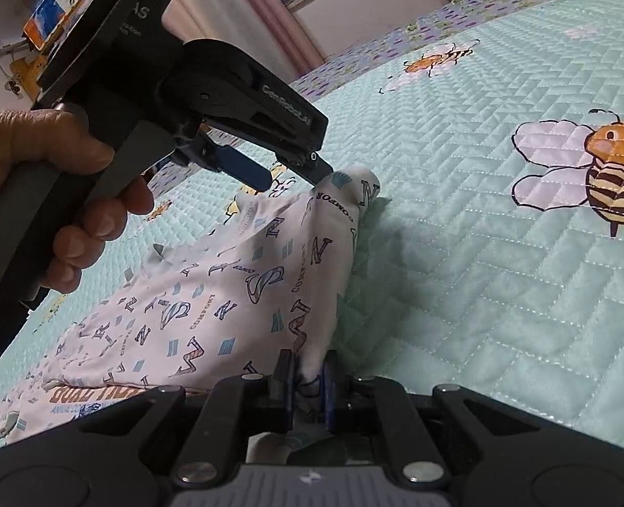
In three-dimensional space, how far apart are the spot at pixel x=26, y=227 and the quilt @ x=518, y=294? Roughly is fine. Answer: Just about 194 millimeters.
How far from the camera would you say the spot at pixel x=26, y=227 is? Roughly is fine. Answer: Somewhere near 125 millimeters.
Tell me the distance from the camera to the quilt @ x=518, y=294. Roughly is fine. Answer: The quilt @ x=518, y=294 sits about 127 millimeters away.
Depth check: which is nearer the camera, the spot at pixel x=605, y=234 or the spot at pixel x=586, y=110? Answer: The spot at pixel x=605, y=234 is closer to the camera.
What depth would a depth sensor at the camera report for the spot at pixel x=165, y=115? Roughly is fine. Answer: Roughly 168 millimeters.
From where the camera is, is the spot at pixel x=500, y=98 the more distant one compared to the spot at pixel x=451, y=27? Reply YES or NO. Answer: NO
